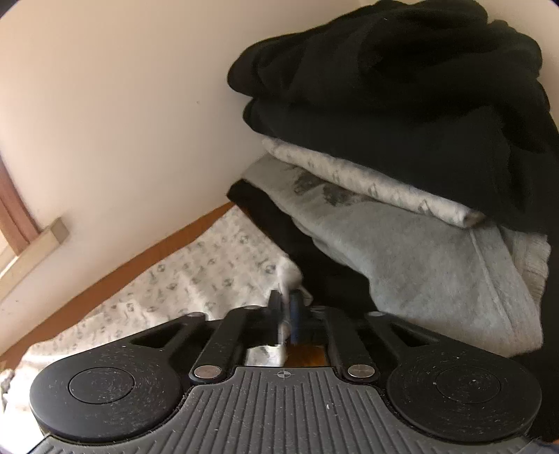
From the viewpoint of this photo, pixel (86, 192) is 0.28 m away.
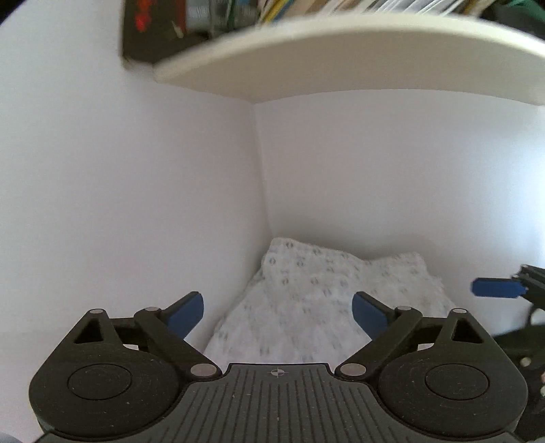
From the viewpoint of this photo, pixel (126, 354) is 0.06 m away.
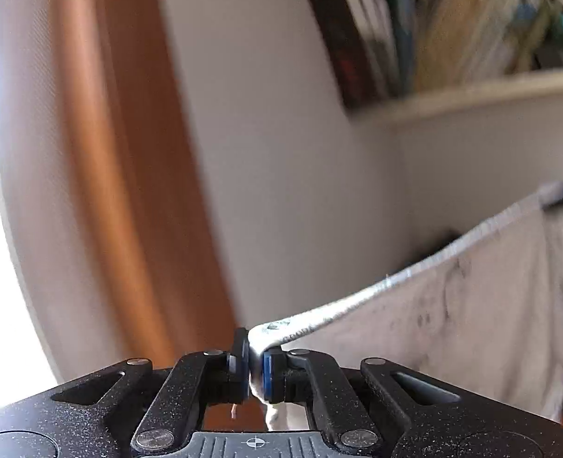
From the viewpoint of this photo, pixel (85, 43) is 0.24 m away.
